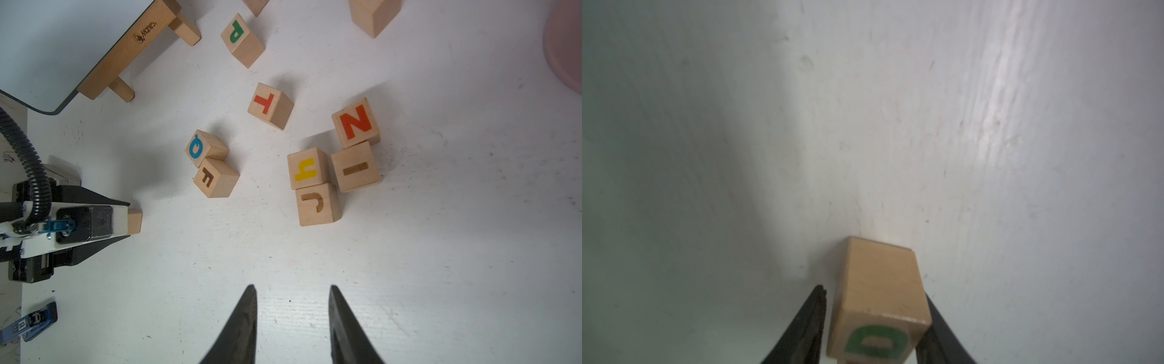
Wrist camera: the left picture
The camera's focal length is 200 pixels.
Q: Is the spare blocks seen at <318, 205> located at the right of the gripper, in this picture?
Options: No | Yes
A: Yes
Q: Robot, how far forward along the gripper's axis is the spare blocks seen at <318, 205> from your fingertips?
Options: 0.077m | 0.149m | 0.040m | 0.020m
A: 0.077m
